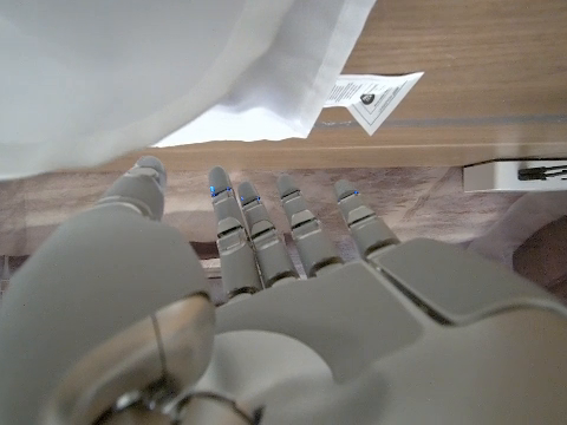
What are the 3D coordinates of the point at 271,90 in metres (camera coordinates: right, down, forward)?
(-0.010, -0.077, 0.184)

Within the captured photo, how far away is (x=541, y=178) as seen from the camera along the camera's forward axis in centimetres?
48.9

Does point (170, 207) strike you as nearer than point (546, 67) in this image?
No

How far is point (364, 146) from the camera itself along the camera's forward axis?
37.8 cm

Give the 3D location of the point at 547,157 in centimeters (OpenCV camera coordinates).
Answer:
(42.0, -8.1, 51.0)

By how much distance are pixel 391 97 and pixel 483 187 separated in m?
0.42

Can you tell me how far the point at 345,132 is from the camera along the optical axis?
30.4 cm

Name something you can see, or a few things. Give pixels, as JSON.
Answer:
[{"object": "napkin", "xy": [80, 82]}]

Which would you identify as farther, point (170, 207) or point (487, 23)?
point (170, 207)

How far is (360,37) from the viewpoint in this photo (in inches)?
5.54

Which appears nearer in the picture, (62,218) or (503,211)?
(62,218)

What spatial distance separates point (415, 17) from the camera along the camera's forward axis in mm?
131

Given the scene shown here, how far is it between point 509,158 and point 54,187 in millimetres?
863

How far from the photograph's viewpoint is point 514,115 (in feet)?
0.92

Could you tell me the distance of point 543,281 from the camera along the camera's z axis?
583mm

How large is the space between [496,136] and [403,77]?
23.6 centimetres

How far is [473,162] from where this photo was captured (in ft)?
1.78

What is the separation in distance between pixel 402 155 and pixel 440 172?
6.67 inches
